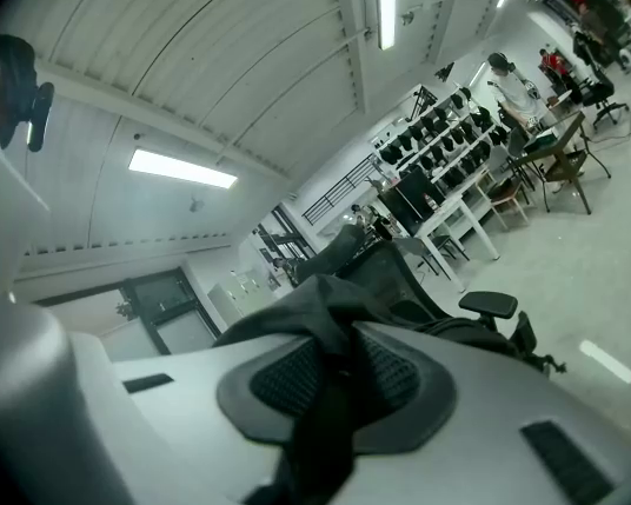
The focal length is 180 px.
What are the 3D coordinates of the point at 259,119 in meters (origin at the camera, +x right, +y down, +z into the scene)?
(-0.710, -1.550, 1.745)

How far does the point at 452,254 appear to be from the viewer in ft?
6.377

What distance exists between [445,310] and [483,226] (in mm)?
1639

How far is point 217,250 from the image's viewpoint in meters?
3.352

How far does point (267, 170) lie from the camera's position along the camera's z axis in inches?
95.63

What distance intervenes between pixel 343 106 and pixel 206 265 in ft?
11.659

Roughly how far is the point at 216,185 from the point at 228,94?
37.58 inches

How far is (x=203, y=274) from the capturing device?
2792 millimetres

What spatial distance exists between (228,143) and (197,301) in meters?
2.418

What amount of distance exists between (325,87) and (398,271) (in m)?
2.499

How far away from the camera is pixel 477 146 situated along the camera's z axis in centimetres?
163.7

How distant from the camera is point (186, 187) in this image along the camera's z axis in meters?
1.915

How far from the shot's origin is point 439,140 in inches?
70.59

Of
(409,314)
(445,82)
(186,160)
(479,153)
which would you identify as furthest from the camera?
(445,82)

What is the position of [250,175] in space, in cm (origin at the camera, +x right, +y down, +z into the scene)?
(-104.4, -117.0, 256.4)

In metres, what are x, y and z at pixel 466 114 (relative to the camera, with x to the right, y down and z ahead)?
(2.196, -2.025, 1.574)

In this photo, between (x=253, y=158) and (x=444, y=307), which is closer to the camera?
(x=444, y=307)

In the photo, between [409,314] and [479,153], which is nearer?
[409,314]

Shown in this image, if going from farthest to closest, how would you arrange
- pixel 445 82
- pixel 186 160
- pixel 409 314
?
pixel 445 82, pixel 186 160, pixel 409 314

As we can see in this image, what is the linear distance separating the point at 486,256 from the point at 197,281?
13.022ft

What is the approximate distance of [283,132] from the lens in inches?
85.51

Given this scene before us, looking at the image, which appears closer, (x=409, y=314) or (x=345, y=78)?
(x=409, y=314)

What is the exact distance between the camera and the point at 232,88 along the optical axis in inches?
47.61
